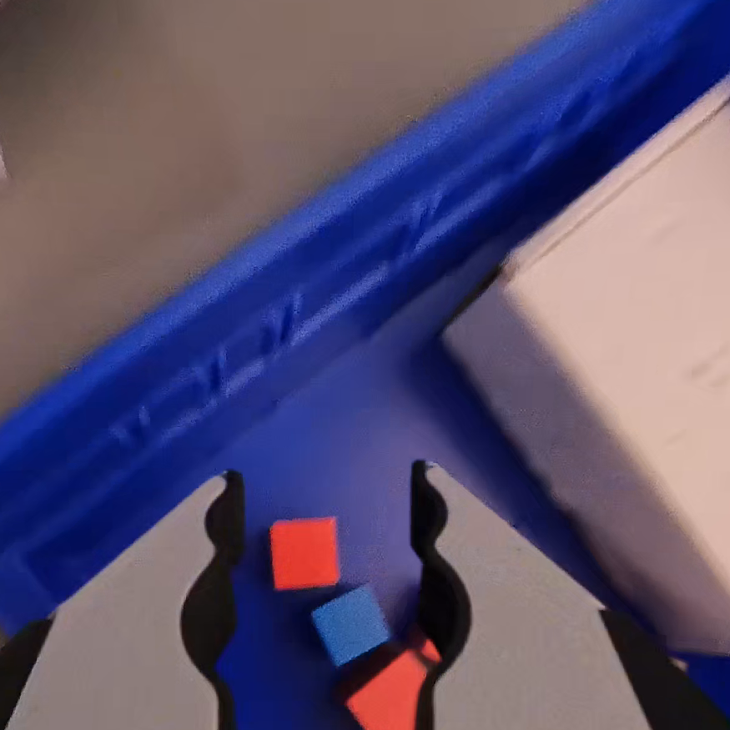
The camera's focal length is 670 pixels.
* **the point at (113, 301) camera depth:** 242 mm
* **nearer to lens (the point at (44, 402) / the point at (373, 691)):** the point at (44, 402)
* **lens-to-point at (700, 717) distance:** 72 mm
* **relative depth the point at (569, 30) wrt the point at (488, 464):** -73 mm
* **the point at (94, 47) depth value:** 268 mm
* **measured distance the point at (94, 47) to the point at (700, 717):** 279 mm
